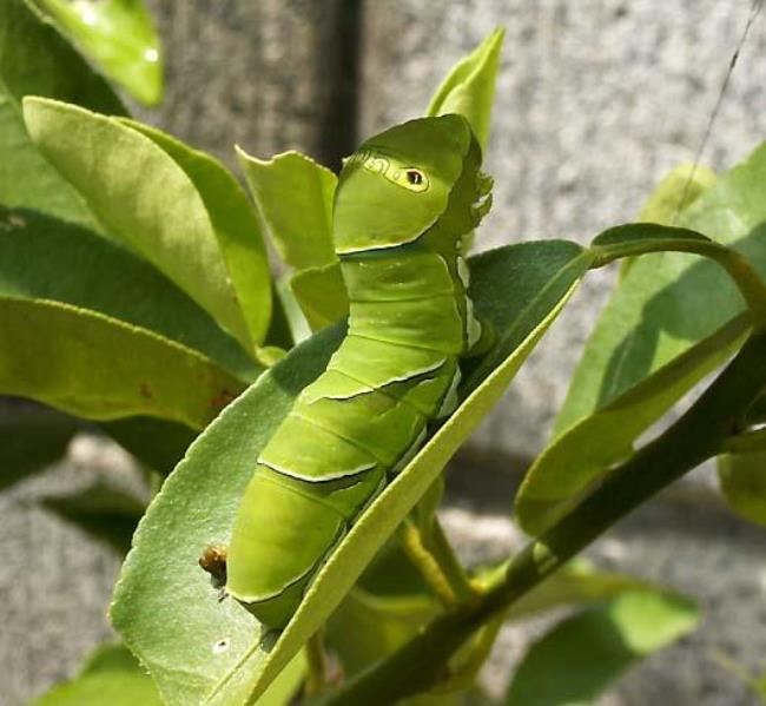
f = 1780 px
I'd like the distance from the camera to the green leaf at pixel (142, 202).
Options: 0.252 meters | 0.078 meters | 0.140 meters | 0.043 meters
0.140 meters
What's the depth to the spot at pixel (136, 28)?
Options: 0.174 meters | 0.318 meters | 0.582 meters
0.174 meters
Say the depth of the spot at pixel (153, 229).
Options: 0.142 meters | 0.243 meters | 0.414 meters
0.142 meters
Checking: how far is the spot at pixel (244, 556) from my camera right now?
Options: 0.276 meters | 0.127 meters
0.127 meters
At what distance from the camera does the spot at pixel (10, 184) appear?
Options: 0.074 meters | 0.154 meters | 0.678 meters | 0.324 meters
0.154 meters
how far is the green leaf at pixel (142, 202) from the spot at pixel (136, 28) in real life
Options: 0.039 meters | 0.019 meters
0.039 meters
